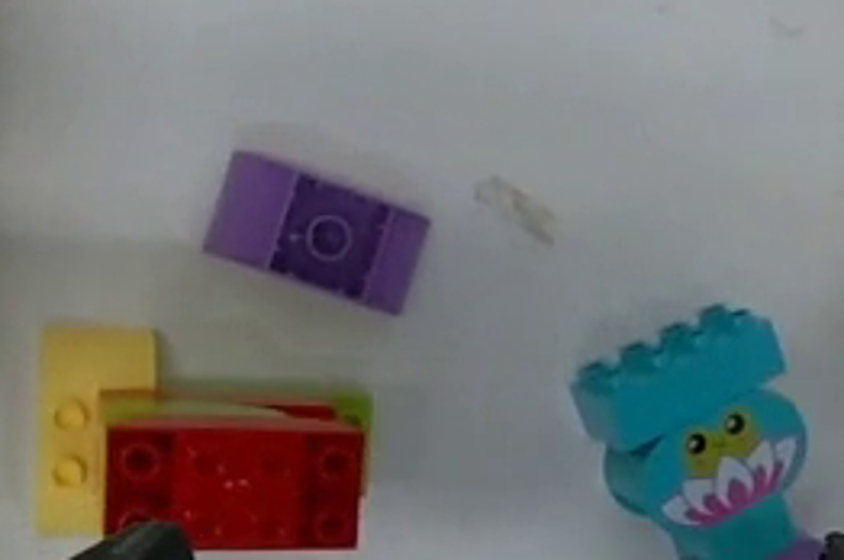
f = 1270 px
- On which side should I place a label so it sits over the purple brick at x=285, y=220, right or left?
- left
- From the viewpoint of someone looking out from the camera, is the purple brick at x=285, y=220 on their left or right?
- left
